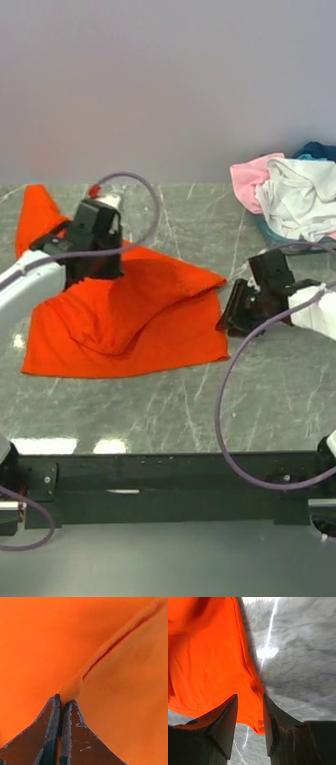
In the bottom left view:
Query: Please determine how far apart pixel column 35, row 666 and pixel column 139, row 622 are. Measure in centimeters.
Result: 9.6 cm
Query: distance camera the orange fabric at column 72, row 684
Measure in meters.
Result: 0.258 m
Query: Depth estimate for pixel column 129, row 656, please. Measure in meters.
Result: 0.264 m
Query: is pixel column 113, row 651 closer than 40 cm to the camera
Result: yes
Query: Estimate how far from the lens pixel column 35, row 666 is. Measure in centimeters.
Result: 26.5 cm
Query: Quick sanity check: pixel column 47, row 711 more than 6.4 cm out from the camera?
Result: yes
